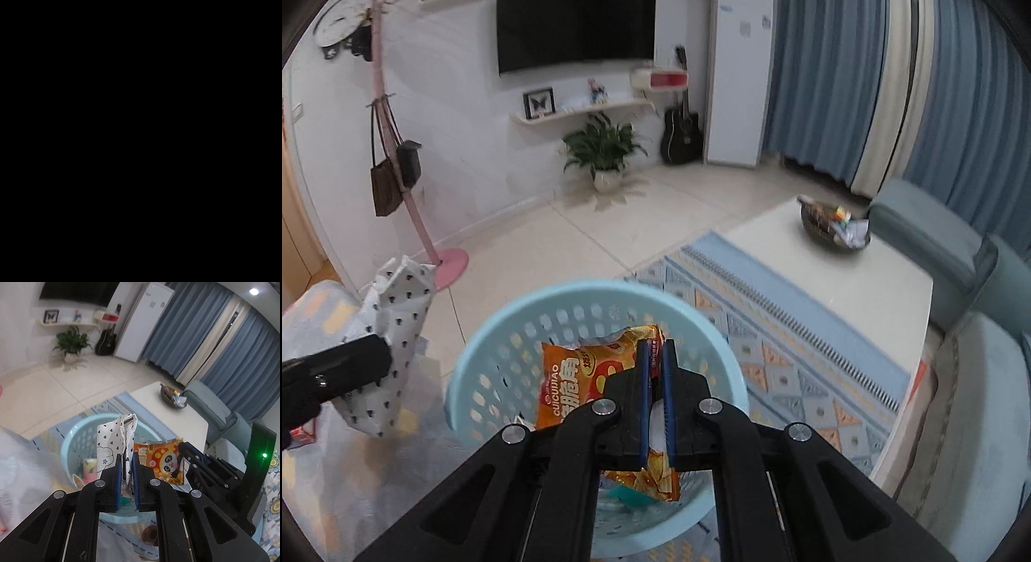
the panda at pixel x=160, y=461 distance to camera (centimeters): 21
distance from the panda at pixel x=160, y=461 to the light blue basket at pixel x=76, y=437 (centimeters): 19
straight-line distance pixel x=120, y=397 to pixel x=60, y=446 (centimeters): 51
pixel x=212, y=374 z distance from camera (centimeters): 215
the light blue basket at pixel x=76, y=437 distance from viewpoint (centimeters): 27
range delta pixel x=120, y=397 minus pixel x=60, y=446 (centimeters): 39
